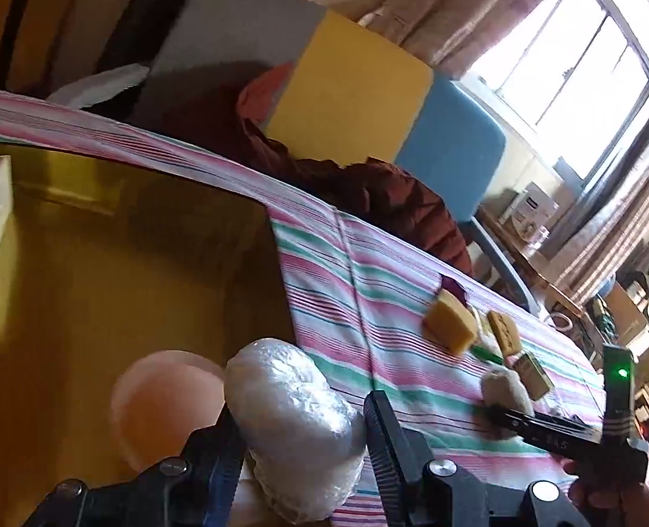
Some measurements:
**Question:** Tell me which of the point at 545,251 and the point at 320,349 is more distant from the lens.
a: the point at 320,349
b: the point at 545,251
**Answer:** b

**Question:** Need depth of the point at 540,309 from the camera.
a: 24.7in
b: 47.3in
**Answer:** b

**Question:** If you measured straight from the point at 545,251 to the point at 540,309 with a ruler, what would you get?
a: 48.2in
b: 14.1in
c: 7.6in
d: 26.1in
**Answer:** d

**Question:** I want to know how far the point at 287,112 is from the camera.
a: 36.4in
b: 18.7in
**Answer:** a

